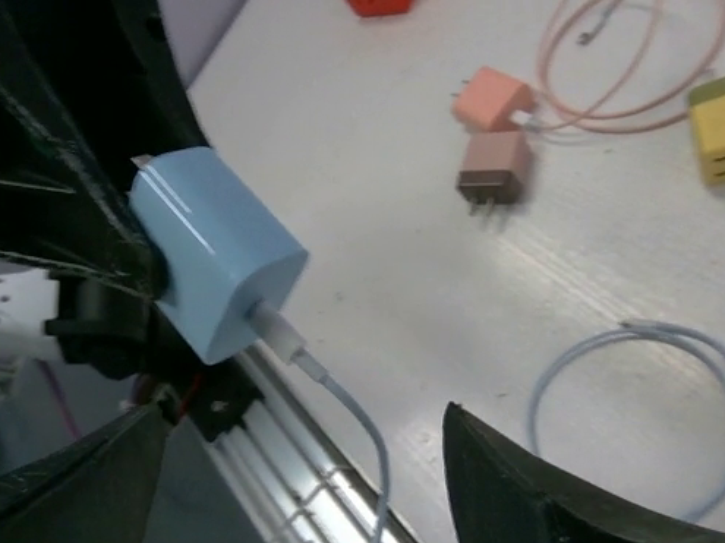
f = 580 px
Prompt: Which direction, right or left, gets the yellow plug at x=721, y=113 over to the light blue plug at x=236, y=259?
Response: Left

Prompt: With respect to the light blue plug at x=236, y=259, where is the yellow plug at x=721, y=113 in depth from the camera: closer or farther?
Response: Farther

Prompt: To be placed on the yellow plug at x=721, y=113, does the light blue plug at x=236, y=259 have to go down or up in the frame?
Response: Up

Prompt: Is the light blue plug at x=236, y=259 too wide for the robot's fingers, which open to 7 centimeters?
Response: No

